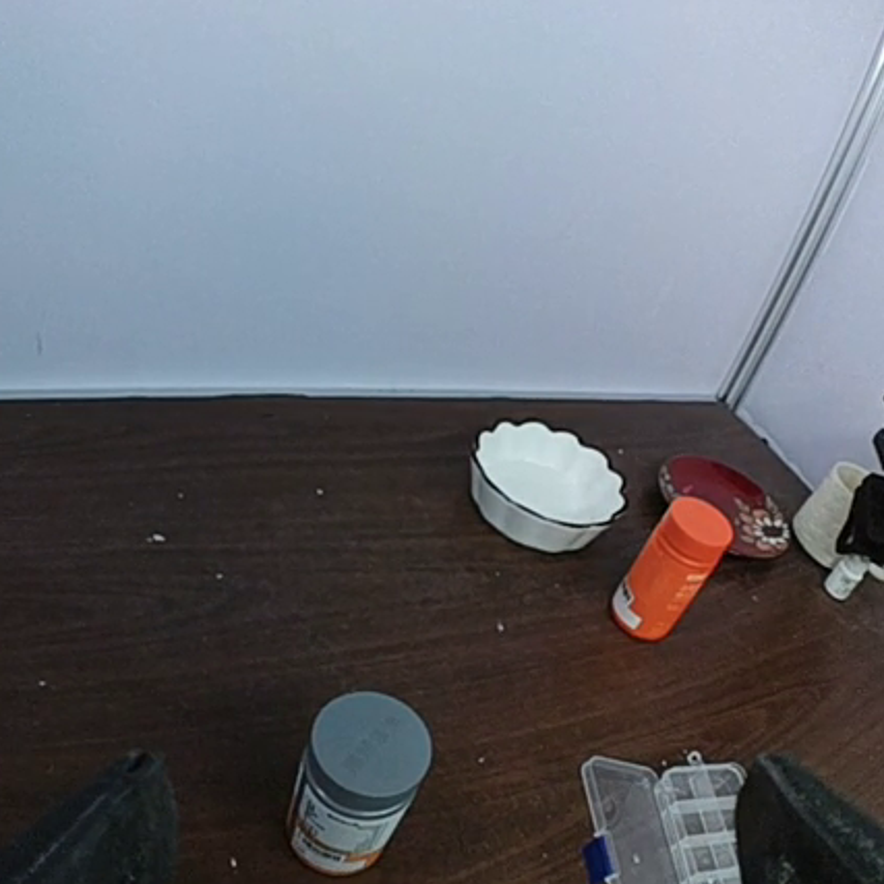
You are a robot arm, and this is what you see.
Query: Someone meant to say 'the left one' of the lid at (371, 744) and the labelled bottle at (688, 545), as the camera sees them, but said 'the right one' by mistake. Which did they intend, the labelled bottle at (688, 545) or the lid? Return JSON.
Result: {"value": "the lid"}
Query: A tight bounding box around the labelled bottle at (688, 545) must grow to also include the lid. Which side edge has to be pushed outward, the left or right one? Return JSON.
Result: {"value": "left"}
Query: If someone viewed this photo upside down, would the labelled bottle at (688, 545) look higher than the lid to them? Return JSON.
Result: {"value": "no"}
